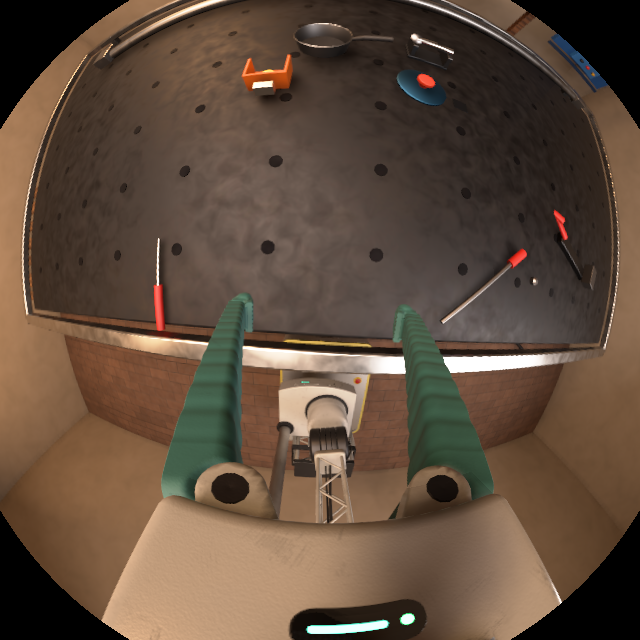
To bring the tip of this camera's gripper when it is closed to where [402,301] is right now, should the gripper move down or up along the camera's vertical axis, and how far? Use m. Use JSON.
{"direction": "up", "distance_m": 0.041}

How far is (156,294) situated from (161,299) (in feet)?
0.070

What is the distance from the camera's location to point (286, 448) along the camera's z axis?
87.9 centimetres

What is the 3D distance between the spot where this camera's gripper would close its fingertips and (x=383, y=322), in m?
0.309

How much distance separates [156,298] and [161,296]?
1.6cm

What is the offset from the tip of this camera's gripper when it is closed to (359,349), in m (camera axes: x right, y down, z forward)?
(0.093, 0.081, 0.250)

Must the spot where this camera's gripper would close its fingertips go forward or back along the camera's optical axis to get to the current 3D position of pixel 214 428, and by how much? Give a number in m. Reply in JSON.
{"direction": "back", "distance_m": 0.240}

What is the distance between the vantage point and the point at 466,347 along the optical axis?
5.002 ft

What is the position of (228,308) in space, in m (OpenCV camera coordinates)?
(-0.099, -0.012, 0.228)

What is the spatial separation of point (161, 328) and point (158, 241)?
0.246 metres

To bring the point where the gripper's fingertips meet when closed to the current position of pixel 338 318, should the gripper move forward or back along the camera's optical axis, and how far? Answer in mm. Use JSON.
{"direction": "forward", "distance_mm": 259}

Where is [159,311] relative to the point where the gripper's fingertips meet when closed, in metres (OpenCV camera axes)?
(-0.458, -0.017, 0.218)

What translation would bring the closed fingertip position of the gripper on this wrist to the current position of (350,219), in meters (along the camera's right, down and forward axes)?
(0.068, -0.234, 0.196)

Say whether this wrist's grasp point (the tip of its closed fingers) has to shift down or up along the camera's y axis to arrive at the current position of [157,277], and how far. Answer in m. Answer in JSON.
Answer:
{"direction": "up", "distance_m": 0.111}

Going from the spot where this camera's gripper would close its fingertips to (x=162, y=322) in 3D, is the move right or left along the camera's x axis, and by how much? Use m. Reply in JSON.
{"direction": "left", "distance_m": 0.458}

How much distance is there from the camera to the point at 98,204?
17.18 inches

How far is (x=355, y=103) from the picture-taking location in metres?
0.405

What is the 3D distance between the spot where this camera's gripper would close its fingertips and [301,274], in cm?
25.6

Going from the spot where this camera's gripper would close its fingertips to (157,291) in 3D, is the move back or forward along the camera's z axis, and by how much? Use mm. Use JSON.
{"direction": "forward", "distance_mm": 202}

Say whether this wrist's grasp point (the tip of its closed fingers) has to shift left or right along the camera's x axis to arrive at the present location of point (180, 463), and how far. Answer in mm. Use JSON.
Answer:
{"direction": "left", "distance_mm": 45}
